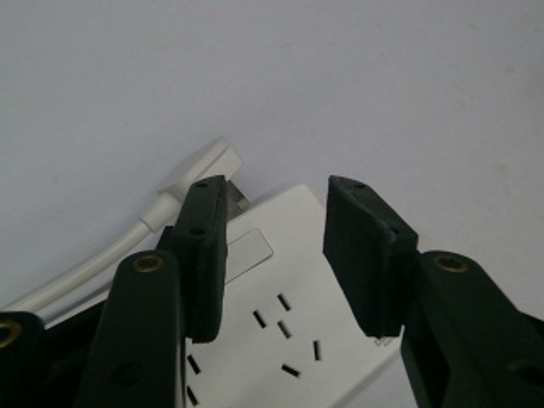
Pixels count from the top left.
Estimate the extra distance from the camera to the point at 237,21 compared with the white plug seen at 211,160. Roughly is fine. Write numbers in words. Eight centimetres.
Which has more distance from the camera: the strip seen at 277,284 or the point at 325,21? The point at 325,21.
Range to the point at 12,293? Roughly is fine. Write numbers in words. Sixteen centimetres.
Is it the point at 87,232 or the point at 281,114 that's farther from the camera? The point at 281,114.
